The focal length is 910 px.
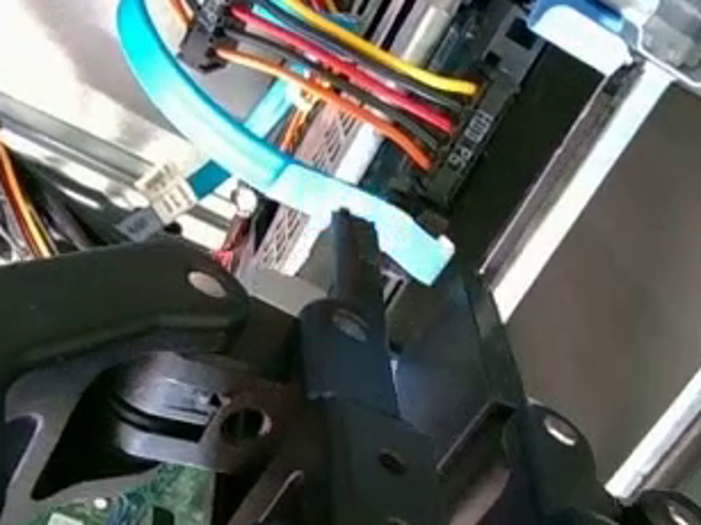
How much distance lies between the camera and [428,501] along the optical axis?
9.1cm

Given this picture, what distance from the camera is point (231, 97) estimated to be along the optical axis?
316 mm

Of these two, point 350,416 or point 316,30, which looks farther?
point 316,30

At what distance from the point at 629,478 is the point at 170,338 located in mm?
117

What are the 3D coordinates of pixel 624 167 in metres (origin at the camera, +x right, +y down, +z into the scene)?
(0.085, -0.029, 0.286)

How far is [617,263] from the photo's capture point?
26.5 cm

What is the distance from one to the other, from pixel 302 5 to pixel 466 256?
0.056m

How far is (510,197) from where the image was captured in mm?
174

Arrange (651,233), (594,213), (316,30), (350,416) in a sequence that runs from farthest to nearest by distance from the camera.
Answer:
(594,213) > (651,233) > (316,30) > (350,416)

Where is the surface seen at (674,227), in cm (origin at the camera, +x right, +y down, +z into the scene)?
(8.6, -0.9, 24.4)

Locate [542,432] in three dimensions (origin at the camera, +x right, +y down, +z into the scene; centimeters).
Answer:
(2.6, 2.3, 12.2)

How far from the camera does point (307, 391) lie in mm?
104

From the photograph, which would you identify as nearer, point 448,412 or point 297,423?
point 297,423

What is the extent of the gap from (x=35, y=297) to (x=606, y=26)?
0.347 ft

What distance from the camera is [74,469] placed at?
105 millimetres

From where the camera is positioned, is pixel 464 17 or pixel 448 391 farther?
pixel 464 17

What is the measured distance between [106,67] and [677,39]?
20.3cm

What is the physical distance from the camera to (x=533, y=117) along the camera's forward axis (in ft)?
0.548

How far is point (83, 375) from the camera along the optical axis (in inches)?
3.70

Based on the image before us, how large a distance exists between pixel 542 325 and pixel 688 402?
0.117 meters

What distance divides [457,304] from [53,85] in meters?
0.208

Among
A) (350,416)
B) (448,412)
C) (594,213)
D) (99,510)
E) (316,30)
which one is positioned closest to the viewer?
(350,416)

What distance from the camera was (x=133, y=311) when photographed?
99mm
